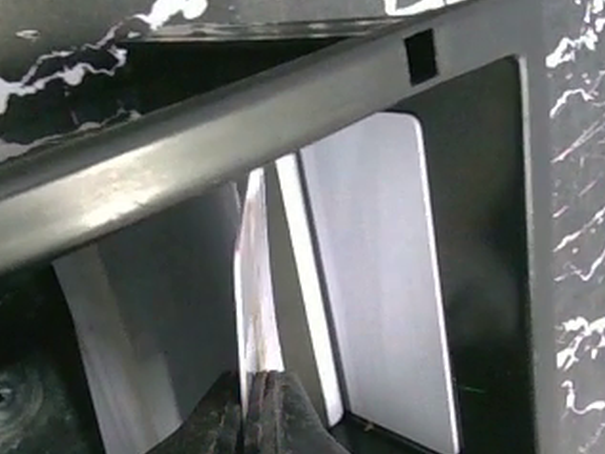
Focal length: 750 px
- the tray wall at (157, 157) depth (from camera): 8.3 cm.
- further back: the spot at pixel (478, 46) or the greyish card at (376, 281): The greyish card at (376, 281).
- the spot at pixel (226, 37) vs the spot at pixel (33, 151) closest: The spot at pixel (226, 37).
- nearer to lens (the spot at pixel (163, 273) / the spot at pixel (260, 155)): The spot at pixel (260, 155).
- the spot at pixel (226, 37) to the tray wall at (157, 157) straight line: 5.5 cm.
